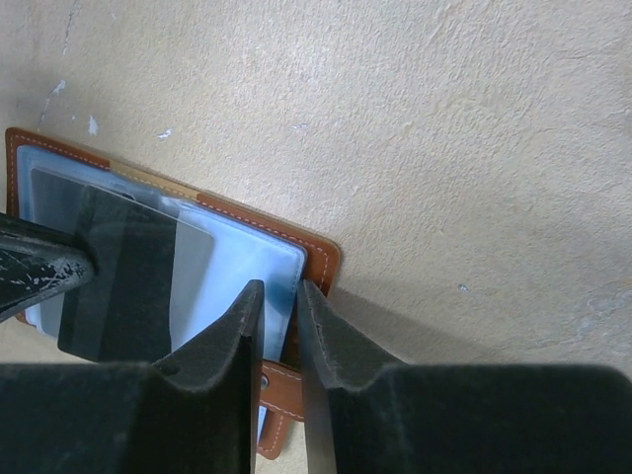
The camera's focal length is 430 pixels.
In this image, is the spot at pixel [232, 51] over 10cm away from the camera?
yes
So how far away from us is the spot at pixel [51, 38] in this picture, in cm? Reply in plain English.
The spot at pixel [51, 38] appears at a camera distance of 16cm.
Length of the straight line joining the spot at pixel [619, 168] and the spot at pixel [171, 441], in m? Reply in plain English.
As the crow flies, the spot at pixel [619, 168] to the spot at pixel [171, 441] is 0.12m.
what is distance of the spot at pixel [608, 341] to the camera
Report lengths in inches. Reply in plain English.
In camera coordinates, the spot at pixel [608, 341] has a depth of 5in.
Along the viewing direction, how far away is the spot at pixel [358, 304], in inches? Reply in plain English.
The spot at pixel [358, 304] is at a depth of 6in.
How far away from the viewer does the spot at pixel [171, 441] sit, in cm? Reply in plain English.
Measured from the camera, the spot at pixel [171, 441] is 4cm away.
